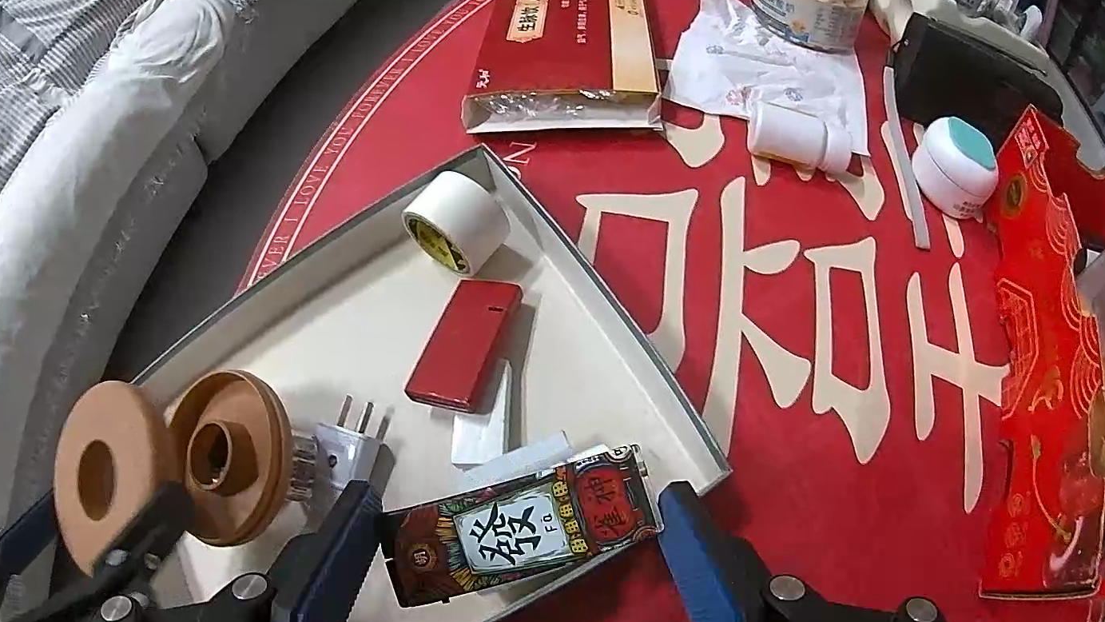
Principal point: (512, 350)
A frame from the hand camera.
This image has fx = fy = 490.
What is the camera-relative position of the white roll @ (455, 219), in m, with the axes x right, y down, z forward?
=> [-0.029, -0.065, 0.218]
